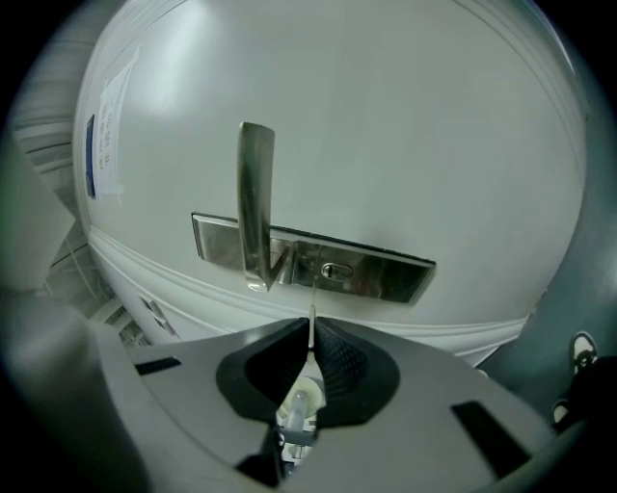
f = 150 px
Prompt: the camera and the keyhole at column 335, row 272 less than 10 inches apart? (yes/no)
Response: yes

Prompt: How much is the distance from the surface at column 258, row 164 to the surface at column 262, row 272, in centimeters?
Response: 8.0 centimeters

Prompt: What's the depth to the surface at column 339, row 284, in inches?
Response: 6.8 inches

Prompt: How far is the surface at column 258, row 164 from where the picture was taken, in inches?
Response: 3.0 inches

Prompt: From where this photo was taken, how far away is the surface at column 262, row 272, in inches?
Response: 4.5 inches

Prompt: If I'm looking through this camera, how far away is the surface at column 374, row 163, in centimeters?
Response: 12.1 centimeters

